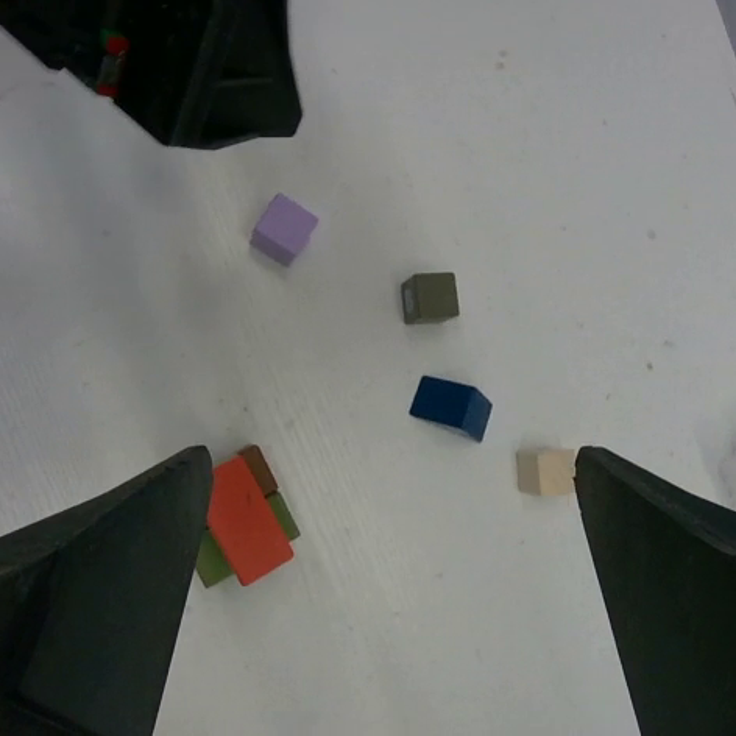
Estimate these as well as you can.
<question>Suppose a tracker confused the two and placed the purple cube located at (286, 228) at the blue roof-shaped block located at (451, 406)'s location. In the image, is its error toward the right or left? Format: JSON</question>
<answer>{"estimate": "right"}</answer>
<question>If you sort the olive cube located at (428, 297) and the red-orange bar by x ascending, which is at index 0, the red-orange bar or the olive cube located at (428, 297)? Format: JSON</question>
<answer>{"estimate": "the red-orange bar"}</answer>
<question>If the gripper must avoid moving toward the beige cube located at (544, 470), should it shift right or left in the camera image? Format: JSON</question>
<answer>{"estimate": "left"}</answer>
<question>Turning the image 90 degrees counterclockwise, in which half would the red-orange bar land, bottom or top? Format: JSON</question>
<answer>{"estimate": "bottom"}</answer>
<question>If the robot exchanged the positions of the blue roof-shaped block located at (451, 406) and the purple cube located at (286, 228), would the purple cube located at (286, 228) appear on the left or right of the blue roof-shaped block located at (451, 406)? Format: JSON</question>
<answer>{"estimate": "right"}</answer>
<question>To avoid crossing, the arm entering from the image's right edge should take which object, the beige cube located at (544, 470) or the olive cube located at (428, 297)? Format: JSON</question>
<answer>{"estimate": "the beige cube"}</answer>
